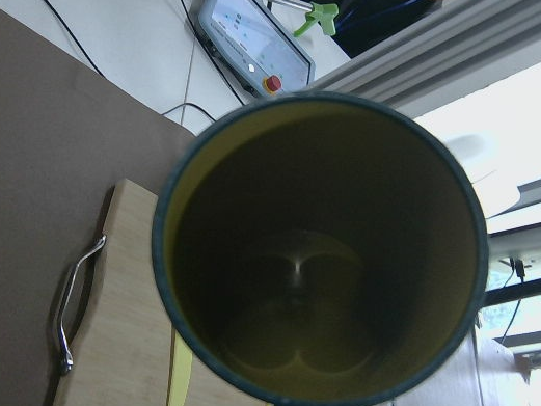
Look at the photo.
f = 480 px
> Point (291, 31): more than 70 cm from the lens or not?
yep
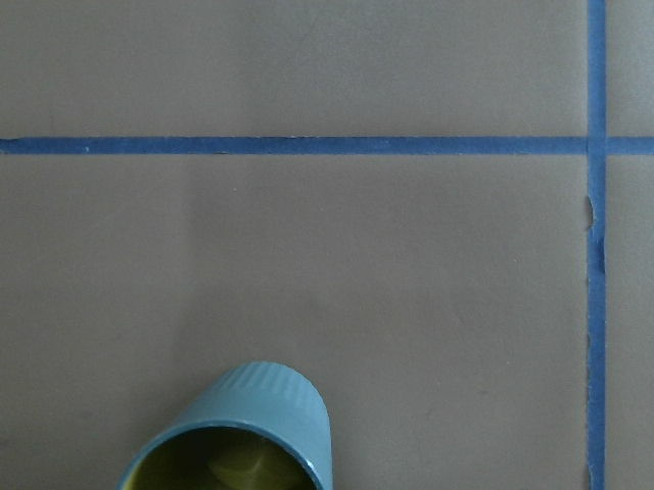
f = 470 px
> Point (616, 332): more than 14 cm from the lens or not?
yep
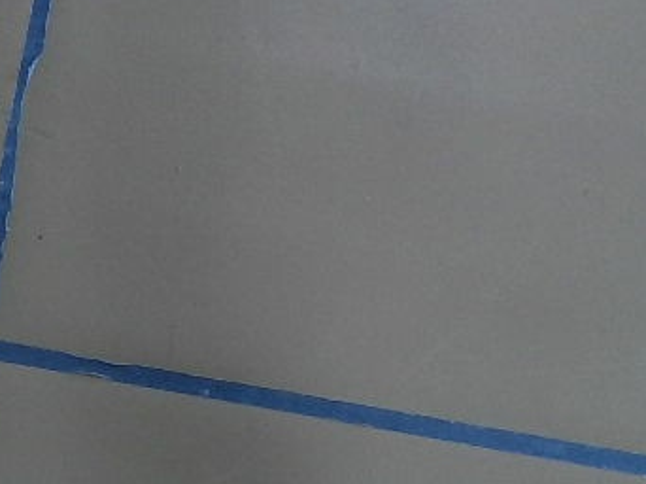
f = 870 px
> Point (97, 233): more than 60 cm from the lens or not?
nope
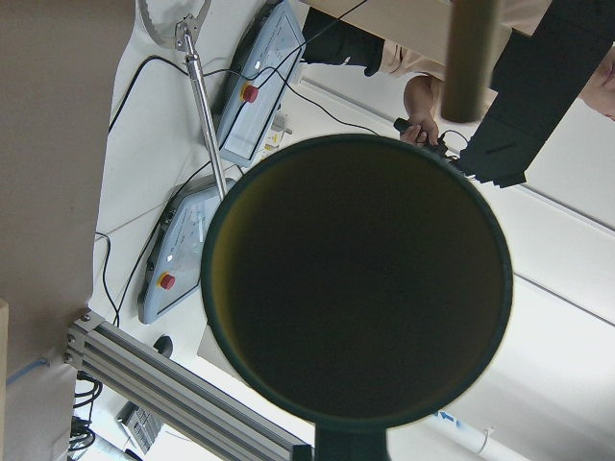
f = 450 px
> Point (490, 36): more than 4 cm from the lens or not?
yep
